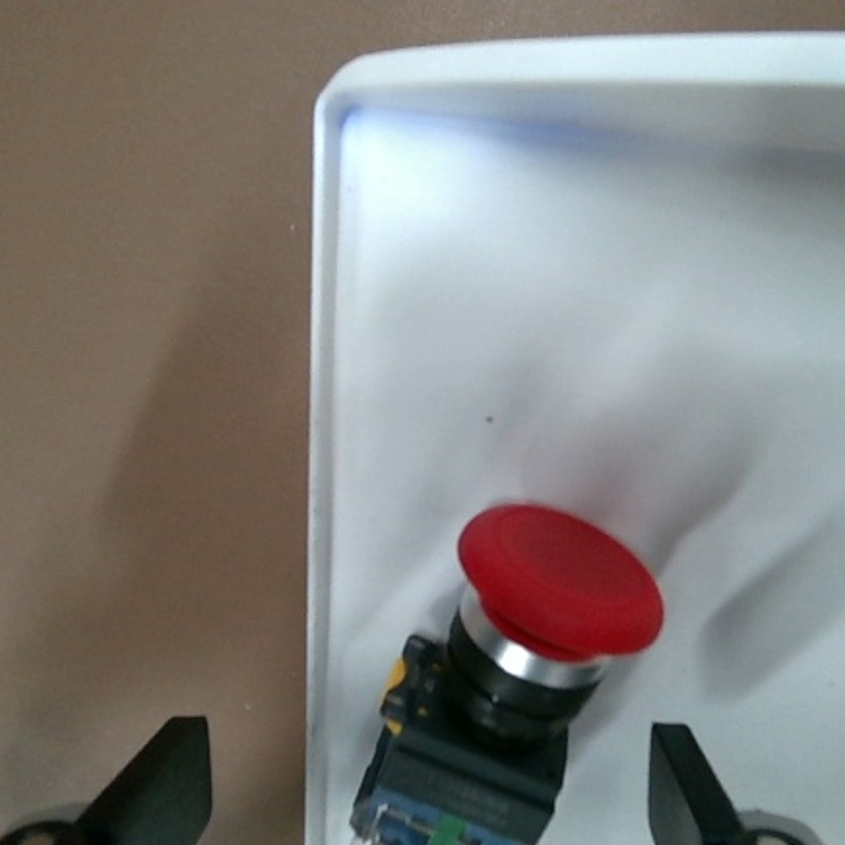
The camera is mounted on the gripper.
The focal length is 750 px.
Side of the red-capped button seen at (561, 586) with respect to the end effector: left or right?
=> right
